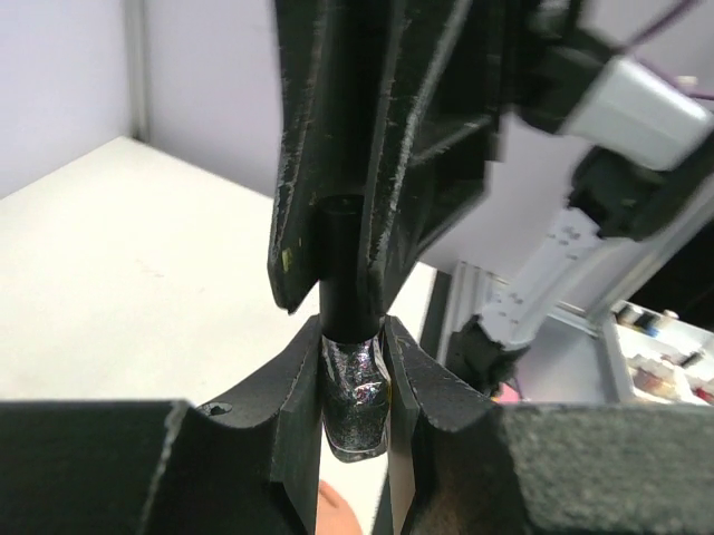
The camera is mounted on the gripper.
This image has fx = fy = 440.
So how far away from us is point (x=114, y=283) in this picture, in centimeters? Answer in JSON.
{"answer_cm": 62.7}
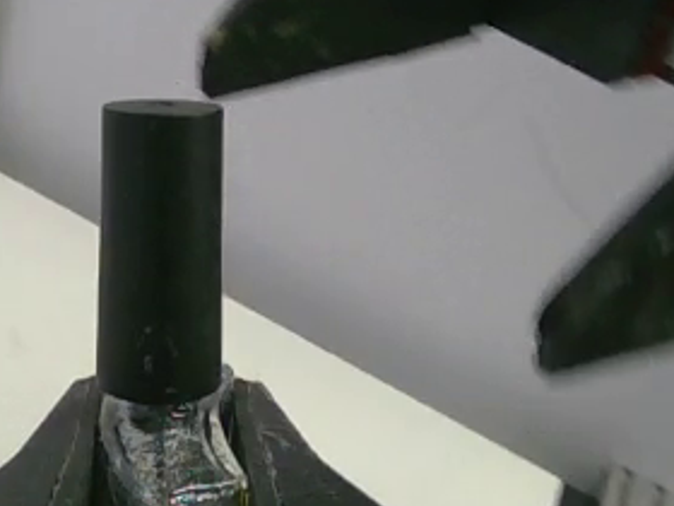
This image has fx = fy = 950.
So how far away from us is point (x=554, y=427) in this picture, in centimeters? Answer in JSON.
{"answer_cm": 90.2}
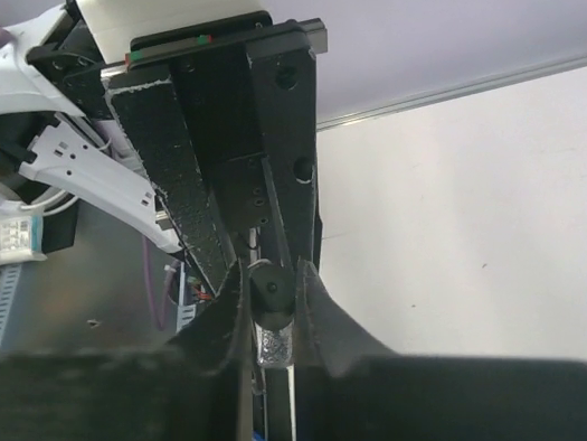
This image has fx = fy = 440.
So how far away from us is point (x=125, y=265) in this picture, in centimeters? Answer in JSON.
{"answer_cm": 72.7}
